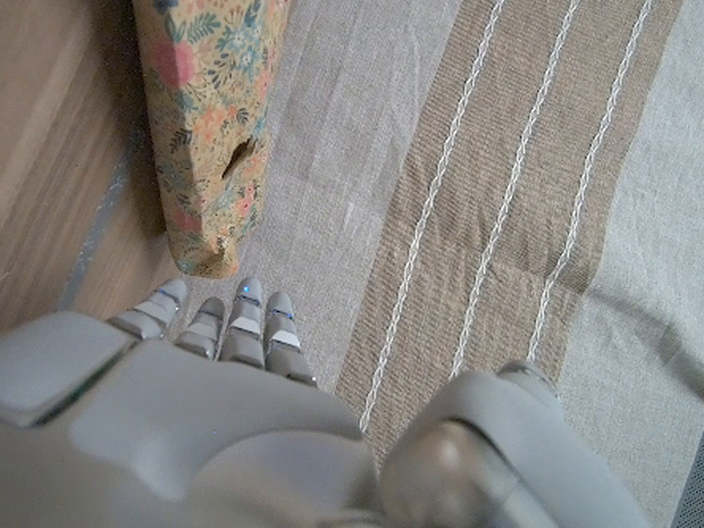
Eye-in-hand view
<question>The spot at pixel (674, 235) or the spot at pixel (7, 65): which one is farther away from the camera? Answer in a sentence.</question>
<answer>Depth comparison of the spot at pixel (674, 235) and the spot at pixel (7, 65): the farther is the spot at pixel (674, 235).</answer>
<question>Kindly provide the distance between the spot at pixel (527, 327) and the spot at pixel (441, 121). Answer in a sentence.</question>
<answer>The spot at pixel (527, 327) and the spot at pixel (441, 121) are 0.317 metres apart.</answer>
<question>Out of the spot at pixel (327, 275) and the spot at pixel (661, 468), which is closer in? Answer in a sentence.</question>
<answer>Of the two, the spot at pixel (327, 275) and the spot at pixel (661, 468), the one nearest the camera is the spot at pixel (327, 275).</answer>
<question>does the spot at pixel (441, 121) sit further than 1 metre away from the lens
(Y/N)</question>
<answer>N</answer>
